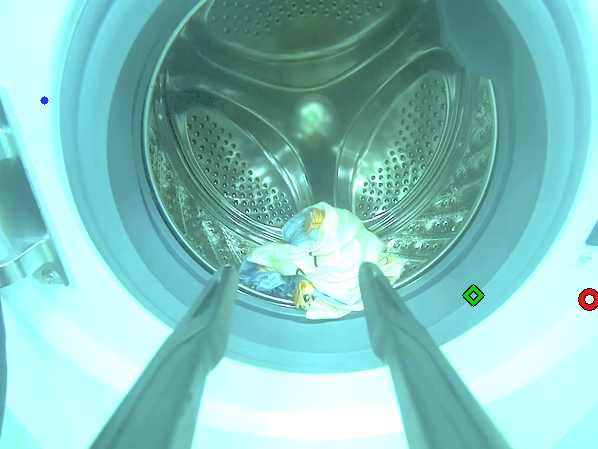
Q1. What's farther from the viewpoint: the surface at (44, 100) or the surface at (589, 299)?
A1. surface at (589, 299)

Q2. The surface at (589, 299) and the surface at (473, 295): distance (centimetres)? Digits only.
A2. 9.2

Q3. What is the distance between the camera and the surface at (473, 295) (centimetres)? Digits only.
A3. 23.6

